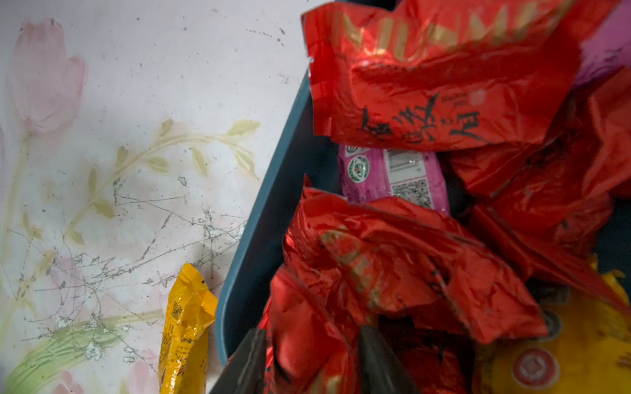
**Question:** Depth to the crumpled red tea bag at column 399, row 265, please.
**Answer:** about 10cm

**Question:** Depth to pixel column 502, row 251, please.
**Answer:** about 11cm

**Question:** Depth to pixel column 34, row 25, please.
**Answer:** about 25cm

